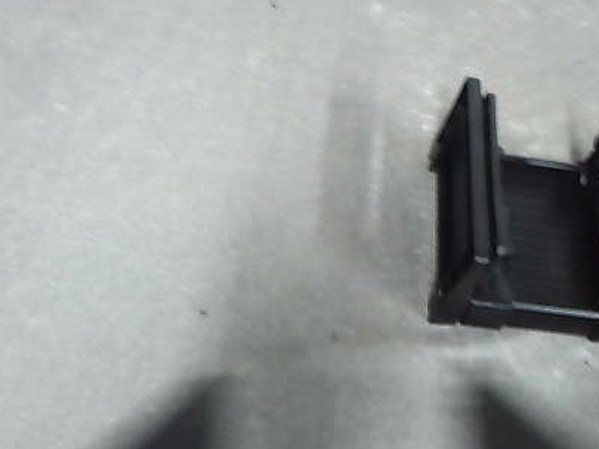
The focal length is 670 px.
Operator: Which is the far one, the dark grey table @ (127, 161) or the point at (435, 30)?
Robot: Looks like the point at (435, 30).
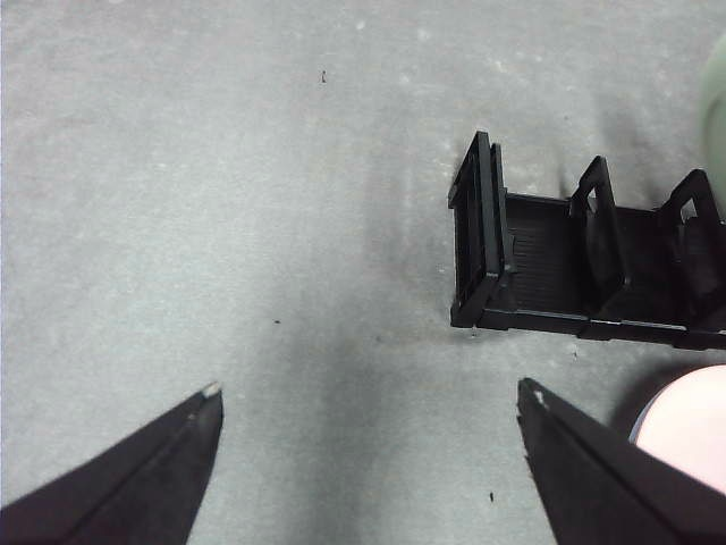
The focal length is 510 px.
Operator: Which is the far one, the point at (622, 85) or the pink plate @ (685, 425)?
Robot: Looks like the point at (622, 85).
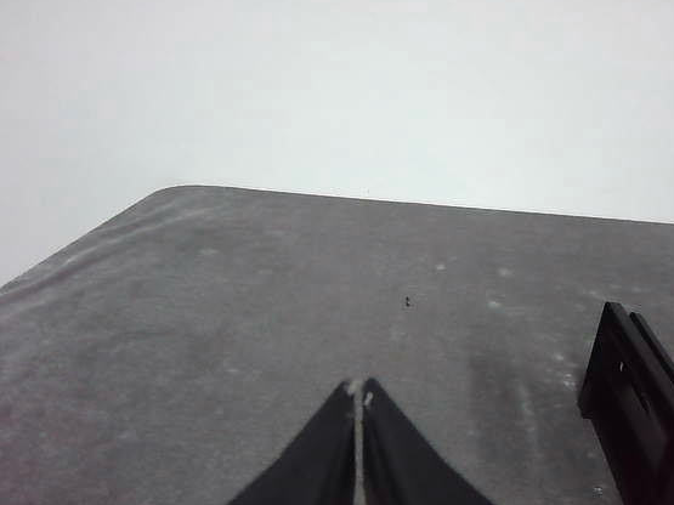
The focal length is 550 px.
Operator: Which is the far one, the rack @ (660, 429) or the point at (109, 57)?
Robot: Looks like the point at (109, 57).
